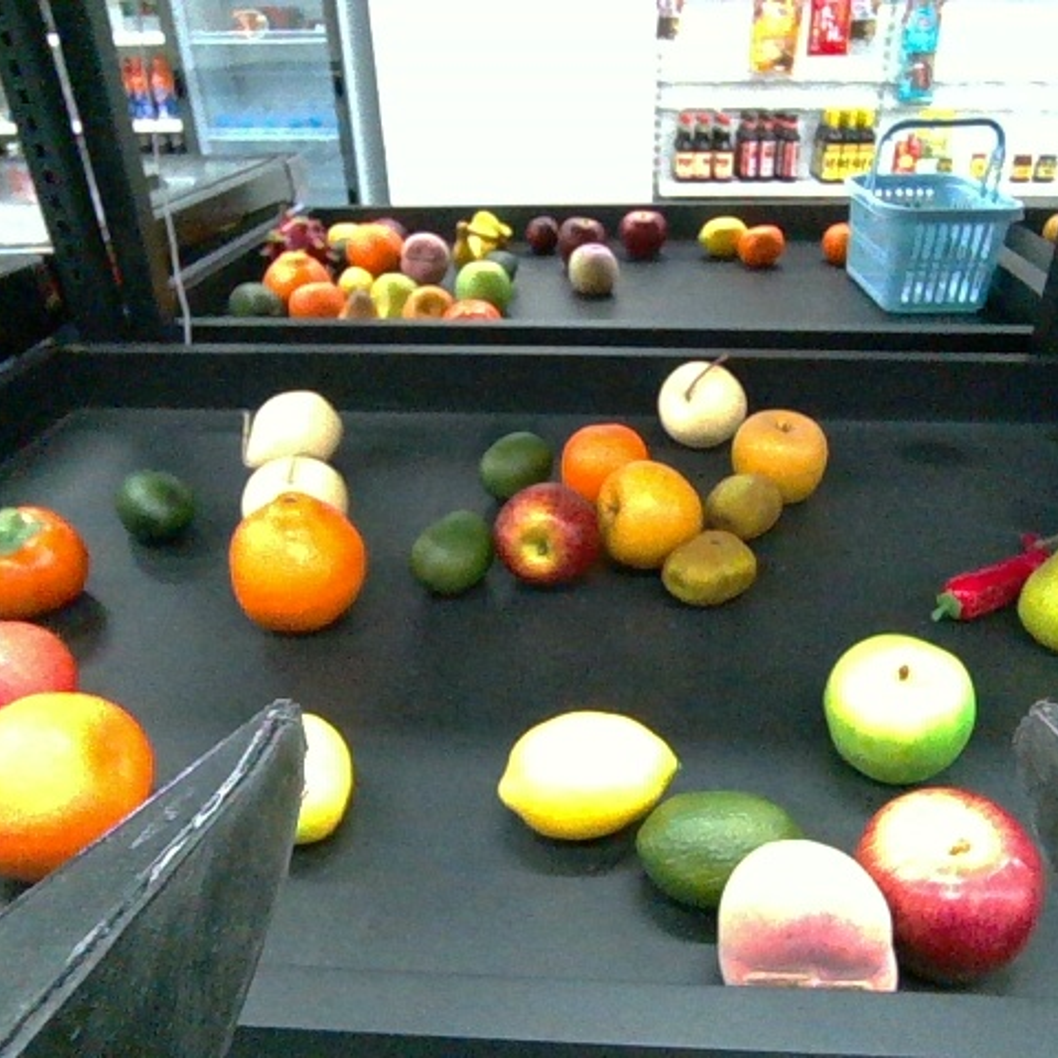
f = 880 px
Q1. how wide the bright yellow lemon is, in inches?
A1. 3.1 in

Q2. Can I get the width of the green apple, in inches?
A2. 3.4 in

Q3. Which lies at a shorter distance from the camera: the persimmon or the green apple?
A3. the green apple

Q4. Find the depth of the dark green lime. (Unit: inches)
A4. 17.3 in

Q5. How distant is the green apple @ (x=900, y=706) from the black shelf tray @ (x=428, y=940), in inches?
A5. 11.5 in

